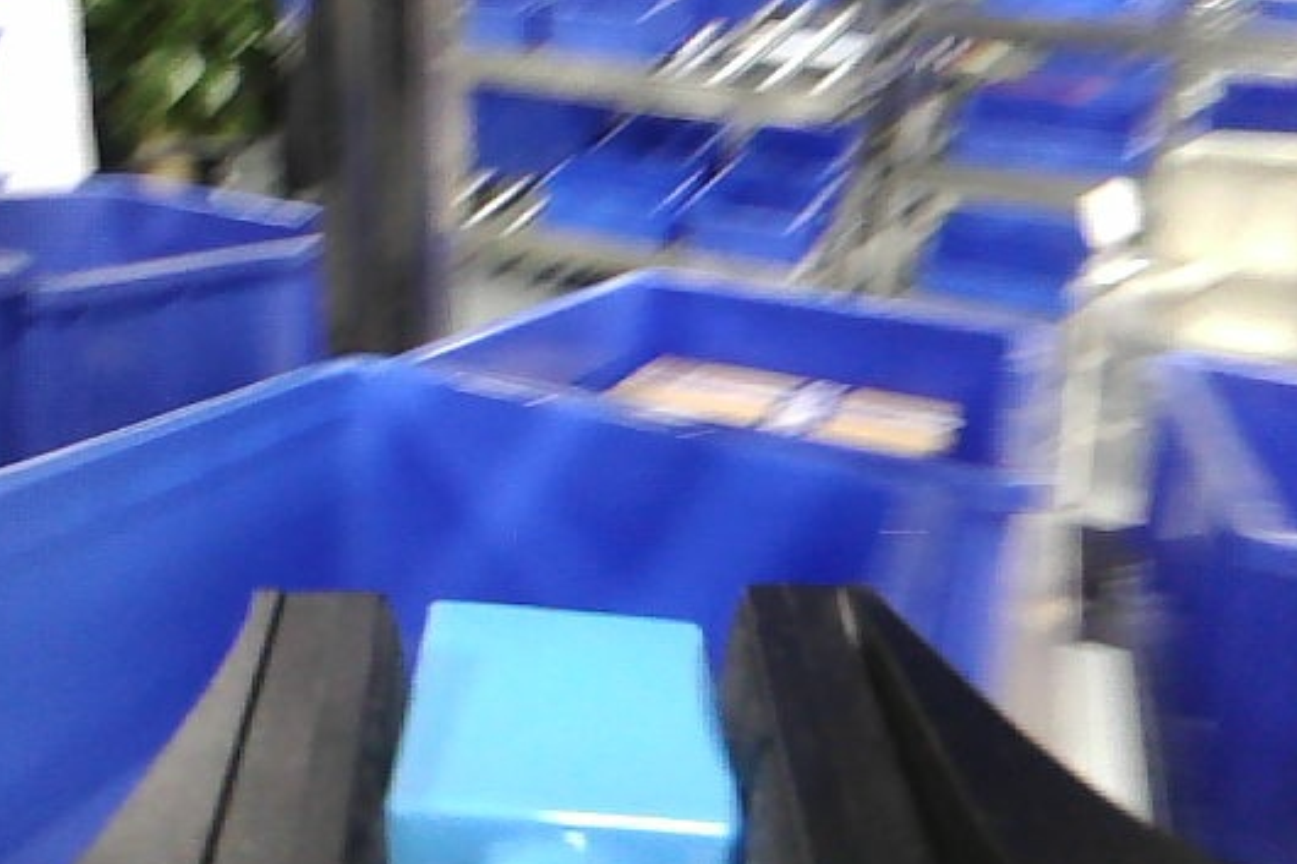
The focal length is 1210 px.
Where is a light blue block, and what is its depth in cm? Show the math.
Location: (566, 791)
Edge pixels: (392, 789), (735, 789)
Span in the image = 735 - 392 = 343 px
Physical span ≈ 2.8 cm
Depth = focal length · physical span / span in the image = 1210 · 2.8 / 343 = 9.9 cm
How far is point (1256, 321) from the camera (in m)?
2.194
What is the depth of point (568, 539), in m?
0.635
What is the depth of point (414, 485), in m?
0.661
